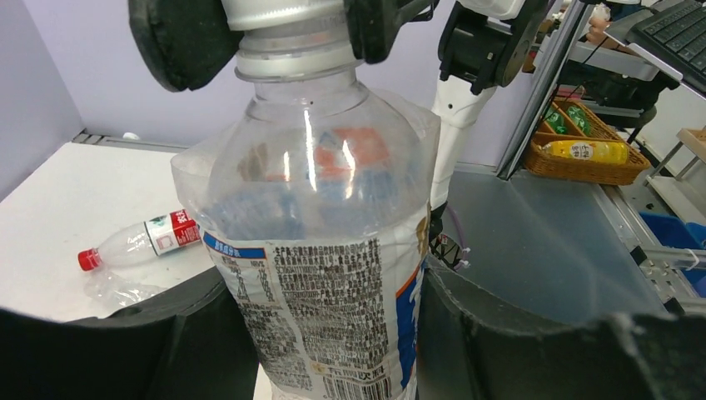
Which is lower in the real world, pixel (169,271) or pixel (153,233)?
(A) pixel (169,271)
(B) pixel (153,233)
A

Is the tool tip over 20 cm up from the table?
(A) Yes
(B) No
A

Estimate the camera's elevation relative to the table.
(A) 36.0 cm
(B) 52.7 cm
B

